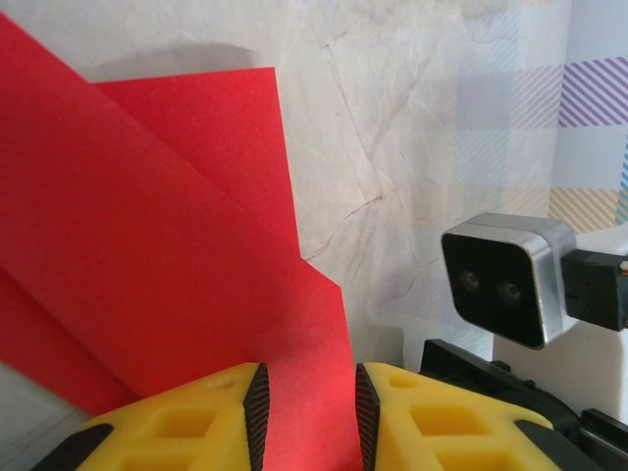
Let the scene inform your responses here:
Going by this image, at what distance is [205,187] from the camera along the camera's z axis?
0.249ft

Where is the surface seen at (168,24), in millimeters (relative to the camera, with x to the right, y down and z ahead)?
(-27, -41, 73)

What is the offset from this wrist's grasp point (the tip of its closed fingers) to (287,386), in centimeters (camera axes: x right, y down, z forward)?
(-0.6, 0.4, 0.9)

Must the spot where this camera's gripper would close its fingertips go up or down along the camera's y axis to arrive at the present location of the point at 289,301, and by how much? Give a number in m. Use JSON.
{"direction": "up", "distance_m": 0.019}

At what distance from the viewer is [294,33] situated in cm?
10.0

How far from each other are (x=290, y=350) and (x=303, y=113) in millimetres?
64

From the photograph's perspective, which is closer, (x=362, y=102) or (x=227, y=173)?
(x=227, y=173)

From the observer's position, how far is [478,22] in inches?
8.27

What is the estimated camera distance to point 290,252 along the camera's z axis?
96 millimetres

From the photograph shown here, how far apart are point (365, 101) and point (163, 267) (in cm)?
9.1

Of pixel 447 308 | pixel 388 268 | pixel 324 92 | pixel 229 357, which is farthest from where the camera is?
pixel 447 308

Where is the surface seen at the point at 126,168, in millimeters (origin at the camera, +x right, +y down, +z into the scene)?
(-31, -11, 64)

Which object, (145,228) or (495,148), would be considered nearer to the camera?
(145,228)

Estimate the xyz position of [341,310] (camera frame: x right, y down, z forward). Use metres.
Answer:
(0.010, 0.022, 0.114)

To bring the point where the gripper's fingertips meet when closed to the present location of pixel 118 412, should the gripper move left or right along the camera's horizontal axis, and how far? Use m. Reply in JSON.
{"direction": "left", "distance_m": 0.034}

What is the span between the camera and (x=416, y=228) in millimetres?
177

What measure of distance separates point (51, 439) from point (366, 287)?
0.106m

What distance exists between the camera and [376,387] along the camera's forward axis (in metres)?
0.075

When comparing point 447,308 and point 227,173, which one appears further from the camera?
point 447,308

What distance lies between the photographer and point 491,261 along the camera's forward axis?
137 mm

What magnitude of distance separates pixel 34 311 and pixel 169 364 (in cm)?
2.6

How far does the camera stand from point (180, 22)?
0.245ft

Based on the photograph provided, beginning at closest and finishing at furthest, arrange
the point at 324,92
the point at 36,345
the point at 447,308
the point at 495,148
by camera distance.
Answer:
the point at 36,345 < the point at 324,92 < the point at 447,308 < the point at 495,148

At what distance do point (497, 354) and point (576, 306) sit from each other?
0.055 meters

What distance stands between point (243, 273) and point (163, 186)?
27mm

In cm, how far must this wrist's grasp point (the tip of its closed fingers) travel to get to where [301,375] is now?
1.3

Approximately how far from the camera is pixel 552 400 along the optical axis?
145 millimetres
